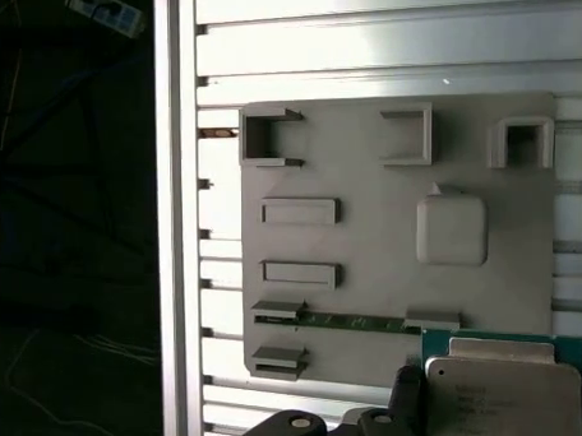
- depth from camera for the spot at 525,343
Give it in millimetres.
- 160 millimetres
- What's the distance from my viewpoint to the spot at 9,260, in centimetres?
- 139.7 centimetres
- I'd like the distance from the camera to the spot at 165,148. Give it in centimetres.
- 39.2 centimetres
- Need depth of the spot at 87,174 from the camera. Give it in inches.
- 51.3 inches
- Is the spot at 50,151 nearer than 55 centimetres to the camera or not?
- no
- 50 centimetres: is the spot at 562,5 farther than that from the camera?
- no
